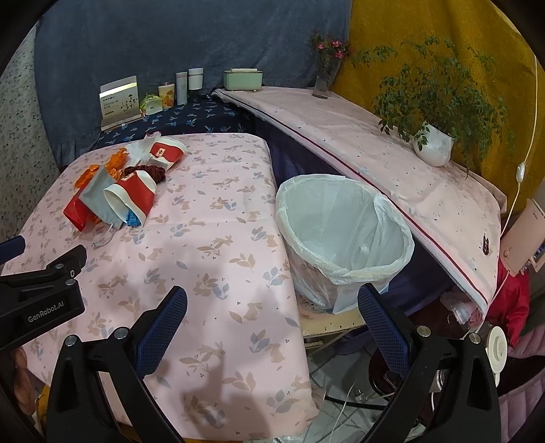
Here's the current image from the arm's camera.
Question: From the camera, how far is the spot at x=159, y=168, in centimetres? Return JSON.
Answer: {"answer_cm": 38.5}

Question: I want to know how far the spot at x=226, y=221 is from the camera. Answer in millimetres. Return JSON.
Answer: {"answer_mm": 329}

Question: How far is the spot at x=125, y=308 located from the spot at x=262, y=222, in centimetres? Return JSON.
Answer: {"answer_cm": 23.9}

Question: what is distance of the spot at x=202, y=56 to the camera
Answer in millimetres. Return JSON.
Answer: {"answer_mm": 788}

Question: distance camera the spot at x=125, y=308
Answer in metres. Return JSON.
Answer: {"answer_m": 0.206}

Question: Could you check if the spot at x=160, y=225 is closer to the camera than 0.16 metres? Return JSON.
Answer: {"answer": false}

